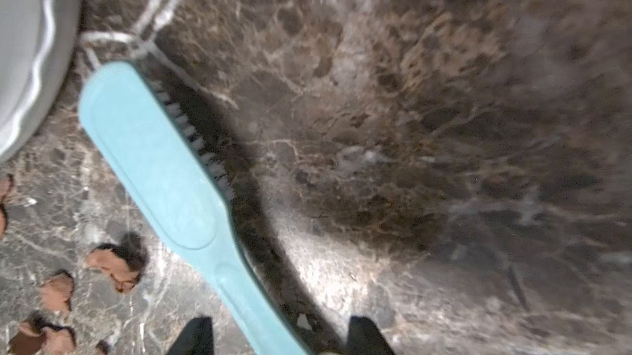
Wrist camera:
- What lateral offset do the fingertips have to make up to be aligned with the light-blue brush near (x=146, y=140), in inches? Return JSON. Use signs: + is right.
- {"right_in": -1.9}
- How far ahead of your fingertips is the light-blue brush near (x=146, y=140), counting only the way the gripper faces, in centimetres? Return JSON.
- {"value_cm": 4.7}
